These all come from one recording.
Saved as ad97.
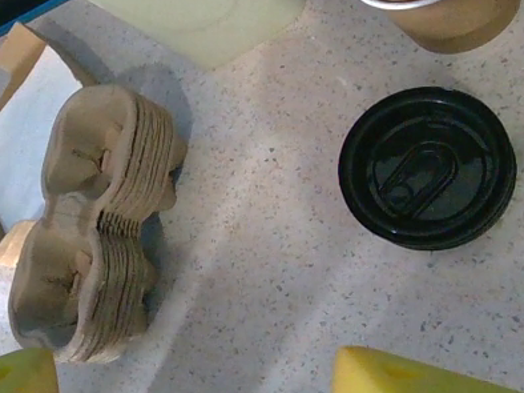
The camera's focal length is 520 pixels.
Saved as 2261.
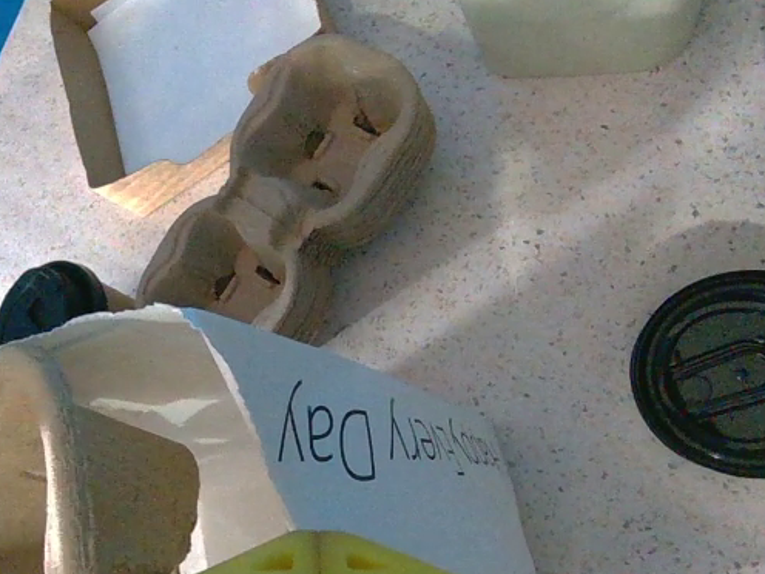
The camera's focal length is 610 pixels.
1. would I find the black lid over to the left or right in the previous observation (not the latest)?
right
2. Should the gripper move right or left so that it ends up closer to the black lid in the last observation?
right
